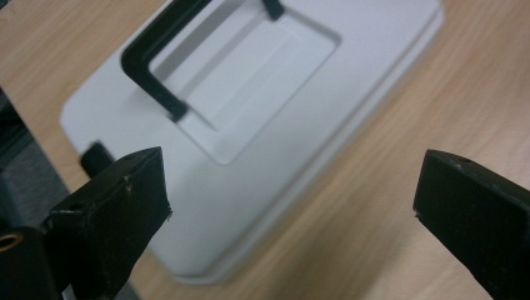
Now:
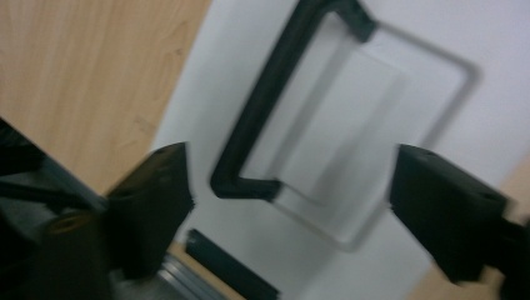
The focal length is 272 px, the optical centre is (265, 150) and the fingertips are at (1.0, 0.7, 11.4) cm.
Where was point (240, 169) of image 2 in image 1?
[150, 61]
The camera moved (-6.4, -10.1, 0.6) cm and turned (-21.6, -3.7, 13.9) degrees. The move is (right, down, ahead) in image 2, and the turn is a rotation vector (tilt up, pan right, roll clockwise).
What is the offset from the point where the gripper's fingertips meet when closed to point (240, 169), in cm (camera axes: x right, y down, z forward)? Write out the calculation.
Match in image 1: (150, 61)
Lens distortion: small
With the camera's turn undone = (150, 61) rotated by (21.6, 3.7, -13.9) degrees = (115, -32)
Shift in y = -32 - 169 = -201 px
Pixels from centre = -32 - 150 = -182 px
Depth = (focal length * move down - pixels from centre * move ahead) / shift = (272 * (-10.1) - (-182) * 0.6) / (-201) = (-2747.2 - (-109.2)) / (-201) = -2638 / (-201) = 13.1 cm
Right of the camera = (x - centre x) * depth / focal length = (240 - 265) * 13.1 / 272 = -1.2 cm
Down from the camera = (y - centre y) * depth / focal length = (169 - 150) * 13.1 / 272 = 0.9 cm
Offset = (right, down, depth) - fingertips = (-1.2, 0.9, 13.1) - (1.0, 0.7, 11.4) = (-2.2, 0.2, 1.7) cm
Would closing now pinch that exact spot? no
